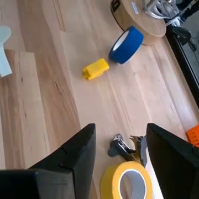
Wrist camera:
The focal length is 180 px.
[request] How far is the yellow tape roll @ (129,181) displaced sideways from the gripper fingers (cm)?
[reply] 1.8 cm to the right
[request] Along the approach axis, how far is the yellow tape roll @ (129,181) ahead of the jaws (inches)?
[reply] 3.5 in
